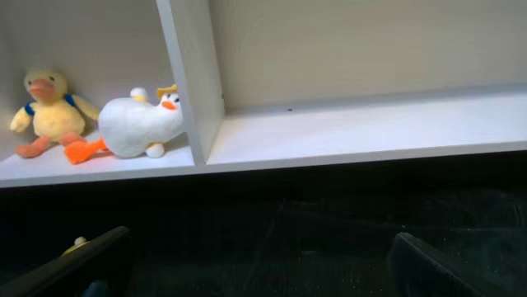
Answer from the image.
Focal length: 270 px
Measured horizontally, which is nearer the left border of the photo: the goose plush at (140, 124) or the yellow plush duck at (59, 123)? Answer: the yellow plush duck
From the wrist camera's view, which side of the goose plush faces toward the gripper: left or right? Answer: right
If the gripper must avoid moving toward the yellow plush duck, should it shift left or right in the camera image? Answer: right
